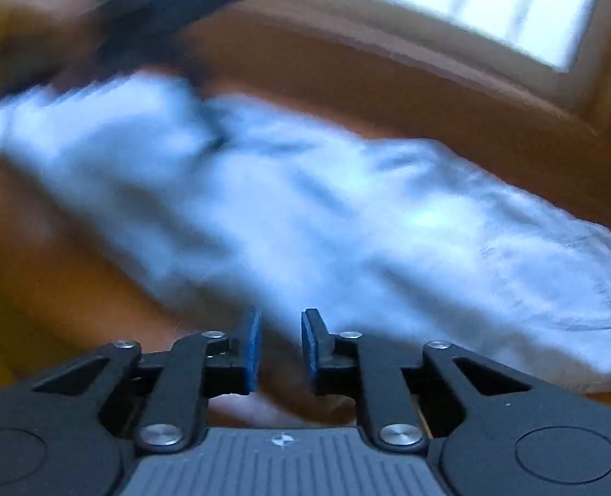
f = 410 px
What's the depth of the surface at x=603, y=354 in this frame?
Around 208 mm.

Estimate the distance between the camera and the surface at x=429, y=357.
The camera is 88 mm from the surface at x=429, y=357.

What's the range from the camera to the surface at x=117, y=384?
Approximately 73 mm.

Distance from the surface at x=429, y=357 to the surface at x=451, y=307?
139 mm

